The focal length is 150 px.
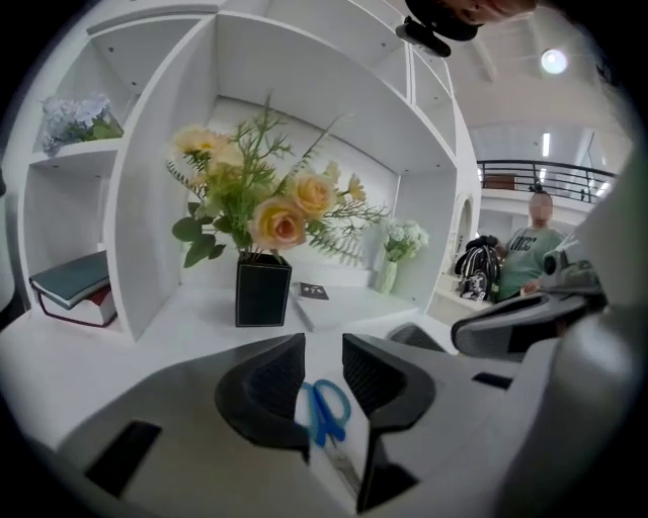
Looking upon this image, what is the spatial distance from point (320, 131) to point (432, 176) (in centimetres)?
41.7

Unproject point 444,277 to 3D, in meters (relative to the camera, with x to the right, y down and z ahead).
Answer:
(0.861, 0.134, 0.910)

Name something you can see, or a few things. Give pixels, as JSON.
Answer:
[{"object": "blue scissors", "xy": [327, 411]}]

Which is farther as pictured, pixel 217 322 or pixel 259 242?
pixel 217 322

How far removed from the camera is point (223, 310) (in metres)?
0.27

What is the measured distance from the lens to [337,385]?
169mm

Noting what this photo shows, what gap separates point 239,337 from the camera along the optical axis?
8.43 inches

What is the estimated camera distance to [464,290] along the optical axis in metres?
0.78

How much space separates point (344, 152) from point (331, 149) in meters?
0.05

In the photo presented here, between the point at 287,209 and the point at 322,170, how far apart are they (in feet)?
1.34

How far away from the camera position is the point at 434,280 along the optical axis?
0.43 meters

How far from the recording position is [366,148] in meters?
0.45

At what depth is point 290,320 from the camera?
29.7 centimetres

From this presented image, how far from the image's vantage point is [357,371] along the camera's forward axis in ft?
0.26

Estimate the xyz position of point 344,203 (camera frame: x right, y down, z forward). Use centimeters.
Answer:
(2.4, -5.9, 15.9)

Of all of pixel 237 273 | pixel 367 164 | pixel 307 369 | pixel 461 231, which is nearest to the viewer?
pixel 307 369

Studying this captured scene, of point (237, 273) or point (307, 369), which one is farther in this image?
point (237, 273)

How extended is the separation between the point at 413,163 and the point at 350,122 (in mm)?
270
